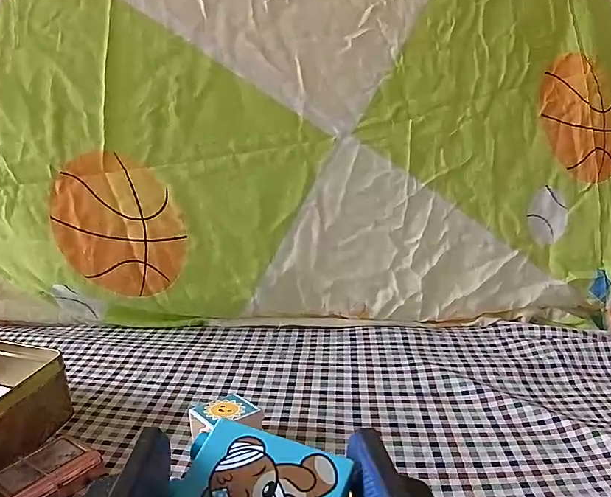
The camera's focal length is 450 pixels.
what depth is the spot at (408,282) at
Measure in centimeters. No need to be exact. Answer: The camera is 49 cm from the spot at (408,282).
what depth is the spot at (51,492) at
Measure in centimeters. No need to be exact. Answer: The camera is 20 cm from the spot at (51,492).
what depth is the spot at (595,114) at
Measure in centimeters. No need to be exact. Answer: The camera is 46 cm from the spot at (595,114).
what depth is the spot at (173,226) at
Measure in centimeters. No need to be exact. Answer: The camera is 45 cm from the spot at (173,226).
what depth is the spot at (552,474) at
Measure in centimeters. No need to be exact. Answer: The camera is 24 cm from the spot at (552,474).
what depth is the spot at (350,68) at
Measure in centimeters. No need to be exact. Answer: The camera is 45 cm from the spot at (350,68).
